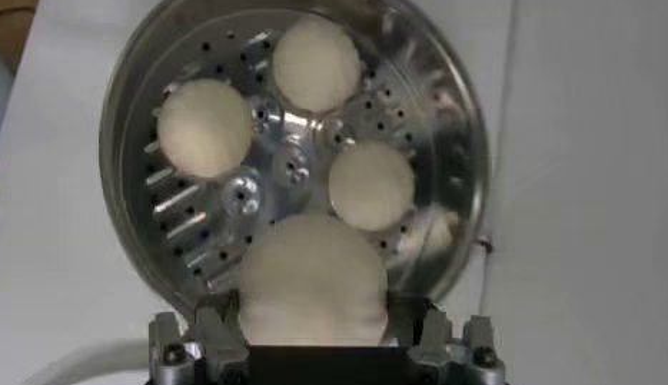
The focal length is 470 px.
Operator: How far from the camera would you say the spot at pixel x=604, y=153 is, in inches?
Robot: 19.9
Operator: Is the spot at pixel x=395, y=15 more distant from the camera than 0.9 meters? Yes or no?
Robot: no
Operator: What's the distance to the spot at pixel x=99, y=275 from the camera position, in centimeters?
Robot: 47.4
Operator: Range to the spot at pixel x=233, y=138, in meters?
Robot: 0.353
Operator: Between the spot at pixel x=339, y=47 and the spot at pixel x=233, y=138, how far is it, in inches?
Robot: 4.8
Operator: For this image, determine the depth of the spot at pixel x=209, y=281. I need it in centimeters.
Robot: 37.6
